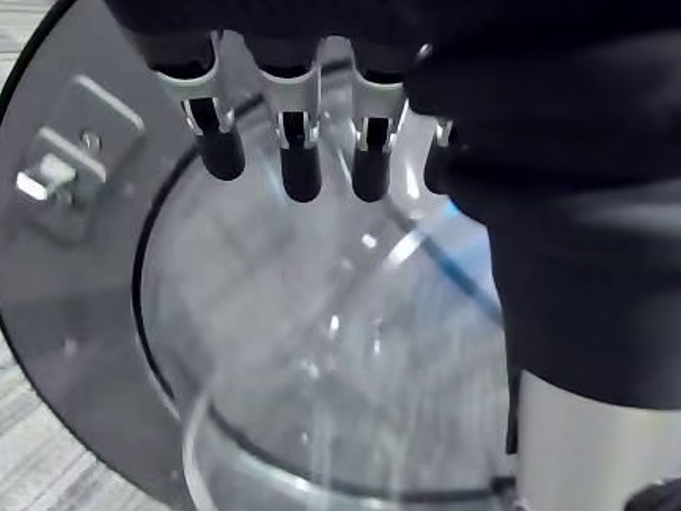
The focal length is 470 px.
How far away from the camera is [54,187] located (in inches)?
9.19

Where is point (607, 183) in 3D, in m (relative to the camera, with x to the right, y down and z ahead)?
(0.035, -0.009, 0.058)

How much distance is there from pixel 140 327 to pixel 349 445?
13.3 cm

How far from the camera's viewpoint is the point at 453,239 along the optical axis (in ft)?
0.71

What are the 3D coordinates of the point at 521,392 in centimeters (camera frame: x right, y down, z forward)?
(3.9, 3.0, 9.9)

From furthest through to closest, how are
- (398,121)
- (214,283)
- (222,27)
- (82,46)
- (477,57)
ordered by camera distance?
(214,283) > (82,46) > (398,121) > (222,27) > (477,57)

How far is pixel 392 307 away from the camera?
247 millimetres

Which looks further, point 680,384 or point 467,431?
point 467,431

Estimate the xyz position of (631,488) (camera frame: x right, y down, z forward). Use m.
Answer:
(0.058, 0.047, 0.089)

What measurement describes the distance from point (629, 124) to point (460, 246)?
0.547 ft

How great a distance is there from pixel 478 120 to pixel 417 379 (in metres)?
0.22

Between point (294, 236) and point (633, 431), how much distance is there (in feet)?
0.58

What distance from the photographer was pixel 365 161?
16.7cm

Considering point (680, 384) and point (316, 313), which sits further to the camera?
point (316, 313)

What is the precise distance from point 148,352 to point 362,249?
0.417 ft

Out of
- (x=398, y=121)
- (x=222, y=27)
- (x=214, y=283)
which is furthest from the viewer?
(x=214, y=283)

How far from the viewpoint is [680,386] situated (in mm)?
73

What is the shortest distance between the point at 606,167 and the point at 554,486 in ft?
0.25

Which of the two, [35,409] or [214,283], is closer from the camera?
[214,283]

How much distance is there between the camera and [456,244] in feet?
0.71

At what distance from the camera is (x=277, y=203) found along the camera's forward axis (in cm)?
23.1

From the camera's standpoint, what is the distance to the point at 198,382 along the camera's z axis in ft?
0.88

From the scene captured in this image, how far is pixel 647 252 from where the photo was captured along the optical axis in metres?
0.06
